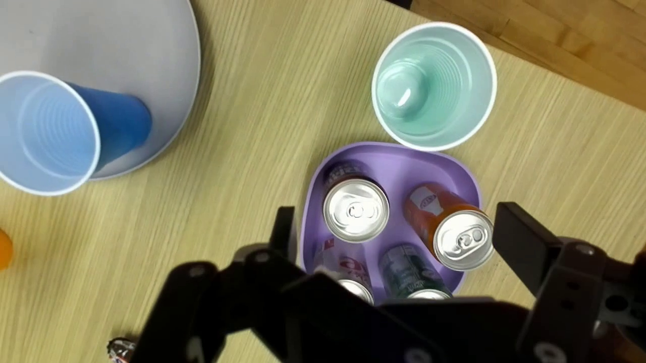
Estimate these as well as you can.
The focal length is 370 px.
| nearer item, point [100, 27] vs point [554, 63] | point [100, 27] |
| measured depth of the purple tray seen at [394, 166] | 40.5 cm |
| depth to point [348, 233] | 30.5 cm |
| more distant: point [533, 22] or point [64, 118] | point [533, 22] |
